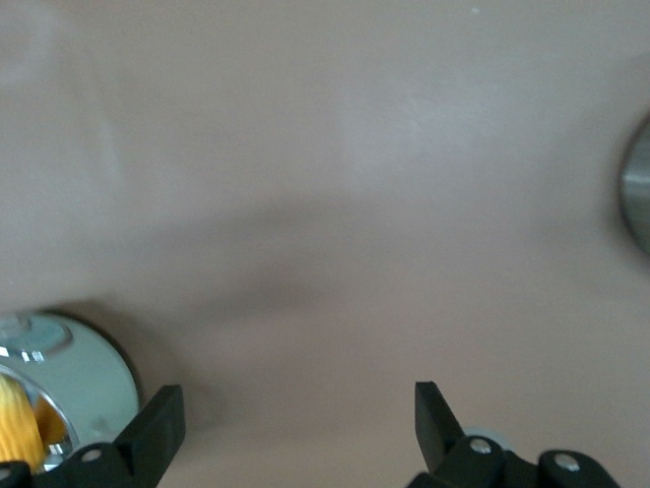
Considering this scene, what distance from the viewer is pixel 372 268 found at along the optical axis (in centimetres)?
49.6

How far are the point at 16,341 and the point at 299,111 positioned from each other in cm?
41.2

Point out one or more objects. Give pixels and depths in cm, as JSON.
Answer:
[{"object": "corn", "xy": [16, 421], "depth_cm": 45.7}]

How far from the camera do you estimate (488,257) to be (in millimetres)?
484

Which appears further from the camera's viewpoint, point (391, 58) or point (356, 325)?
point (356, 325)

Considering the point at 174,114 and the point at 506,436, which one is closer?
the point at 174,114

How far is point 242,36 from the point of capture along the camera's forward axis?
1.479 ft

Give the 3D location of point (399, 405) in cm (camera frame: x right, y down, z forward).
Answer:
(9.8, 21.6, 53.2)

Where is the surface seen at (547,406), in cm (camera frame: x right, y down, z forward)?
(29.4, 21.4, 51.9)

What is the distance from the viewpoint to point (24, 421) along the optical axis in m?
0.46

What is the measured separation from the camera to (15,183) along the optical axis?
503mm

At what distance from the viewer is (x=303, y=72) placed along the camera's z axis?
1.491ft

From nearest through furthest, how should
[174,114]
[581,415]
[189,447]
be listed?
[174,114] → [581,415] → [189,447]

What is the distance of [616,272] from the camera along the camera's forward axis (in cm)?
47.9

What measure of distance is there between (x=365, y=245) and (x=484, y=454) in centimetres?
39.4

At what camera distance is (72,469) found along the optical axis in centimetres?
9.9

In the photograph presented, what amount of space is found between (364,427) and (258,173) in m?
0.37

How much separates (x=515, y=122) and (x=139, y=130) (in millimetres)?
449
